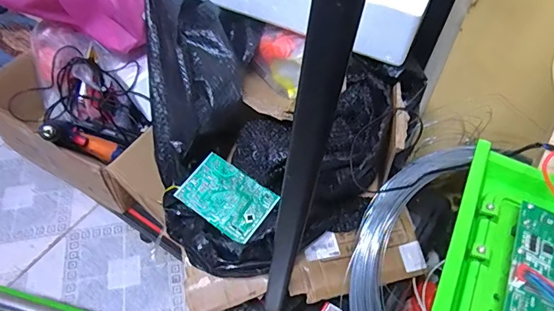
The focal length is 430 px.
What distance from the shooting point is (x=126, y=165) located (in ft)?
3.066

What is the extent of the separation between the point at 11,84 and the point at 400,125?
3.071ft

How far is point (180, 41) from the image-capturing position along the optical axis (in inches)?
30.13

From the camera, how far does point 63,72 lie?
1047 mm

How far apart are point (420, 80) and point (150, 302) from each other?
2.592 ft

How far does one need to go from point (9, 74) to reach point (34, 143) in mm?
178

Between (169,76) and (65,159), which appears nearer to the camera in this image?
(169,76)

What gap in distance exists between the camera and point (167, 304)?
3.358 feet

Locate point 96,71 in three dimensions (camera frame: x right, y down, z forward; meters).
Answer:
(-0.433, -0.202, 1.025)

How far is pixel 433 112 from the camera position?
0.906 meters

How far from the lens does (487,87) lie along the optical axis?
0.805 meters

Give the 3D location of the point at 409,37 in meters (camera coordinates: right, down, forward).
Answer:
(0.229, -0.205, 0.740)

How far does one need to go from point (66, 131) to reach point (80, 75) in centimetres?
15.6

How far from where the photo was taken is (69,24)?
3.463ft

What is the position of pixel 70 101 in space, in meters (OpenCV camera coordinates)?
(-0.527, -0.137, 1.092)

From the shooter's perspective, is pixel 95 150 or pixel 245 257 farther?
pixel 95 150

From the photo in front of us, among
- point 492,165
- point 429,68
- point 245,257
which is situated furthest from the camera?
point 429,68

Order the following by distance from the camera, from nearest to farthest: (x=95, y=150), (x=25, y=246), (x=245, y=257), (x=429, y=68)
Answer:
(x=245, y=257) < (x=429, y=68) < (x=95, y=150) < (x=25, y=246)

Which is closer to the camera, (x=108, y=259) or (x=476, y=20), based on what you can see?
(x=476, y=20)

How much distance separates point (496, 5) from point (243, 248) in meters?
0.613

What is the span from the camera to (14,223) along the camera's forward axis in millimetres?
1146

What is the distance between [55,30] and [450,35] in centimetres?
91.7

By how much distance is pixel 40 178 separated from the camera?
49.27 inches
